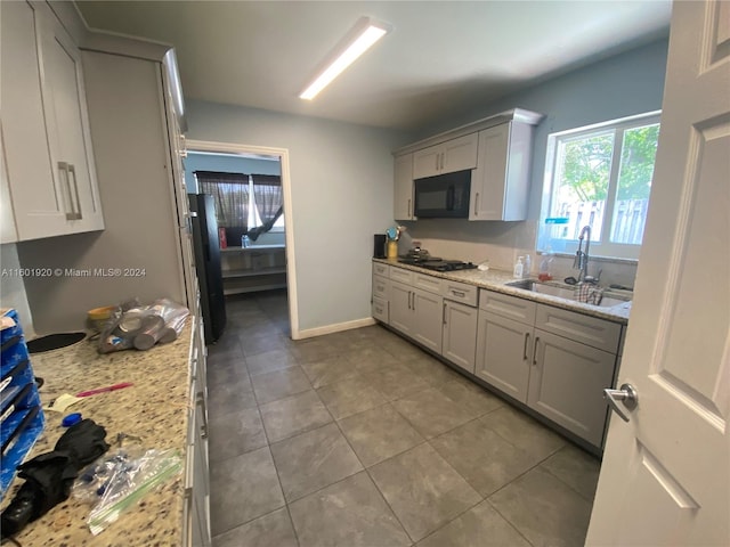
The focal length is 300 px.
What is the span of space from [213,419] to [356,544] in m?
1.34

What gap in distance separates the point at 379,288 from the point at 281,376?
5.23 ft

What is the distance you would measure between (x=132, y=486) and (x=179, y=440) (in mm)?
145

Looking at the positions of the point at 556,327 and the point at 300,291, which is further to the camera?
the point at 300,291

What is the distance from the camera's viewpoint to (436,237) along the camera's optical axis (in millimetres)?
3625

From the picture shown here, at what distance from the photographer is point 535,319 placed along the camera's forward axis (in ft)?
6.61

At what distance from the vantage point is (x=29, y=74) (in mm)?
898

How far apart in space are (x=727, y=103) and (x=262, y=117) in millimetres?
3233

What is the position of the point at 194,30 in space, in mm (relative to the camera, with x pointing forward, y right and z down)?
(1739, -997, -1424)

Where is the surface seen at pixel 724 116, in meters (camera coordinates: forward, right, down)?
(0.55, 0.66, -0.29)

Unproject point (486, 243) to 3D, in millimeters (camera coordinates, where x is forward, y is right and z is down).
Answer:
(3027, 1237, -308)

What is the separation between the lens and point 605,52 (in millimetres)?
1991

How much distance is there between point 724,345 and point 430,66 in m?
2.32

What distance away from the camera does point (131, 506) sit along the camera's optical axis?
618mm

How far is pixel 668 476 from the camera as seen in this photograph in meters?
0.66

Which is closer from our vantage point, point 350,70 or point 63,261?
point 63,261

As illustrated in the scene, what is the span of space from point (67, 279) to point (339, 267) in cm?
246

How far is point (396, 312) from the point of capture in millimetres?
3488

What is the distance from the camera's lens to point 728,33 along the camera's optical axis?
1.76 ft

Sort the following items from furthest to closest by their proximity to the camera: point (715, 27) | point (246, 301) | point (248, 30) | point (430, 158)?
point (246, 301)
point (430, 158)
point (248, 30)
point (715, 27)

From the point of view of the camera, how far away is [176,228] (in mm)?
1647

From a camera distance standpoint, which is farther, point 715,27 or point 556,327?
point 556,327

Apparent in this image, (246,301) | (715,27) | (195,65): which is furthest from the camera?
(246,301)
